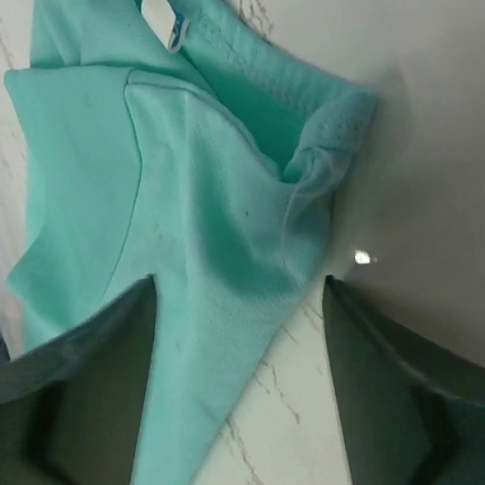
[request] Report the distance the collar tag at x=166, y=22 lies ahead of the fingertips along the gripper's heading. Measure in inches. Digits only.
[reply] 3.1
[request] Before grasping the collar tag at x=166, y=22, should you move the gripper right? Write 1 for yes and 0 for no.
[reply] 0
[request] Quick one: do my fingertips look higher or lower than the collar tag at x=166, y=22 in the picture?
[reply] lower
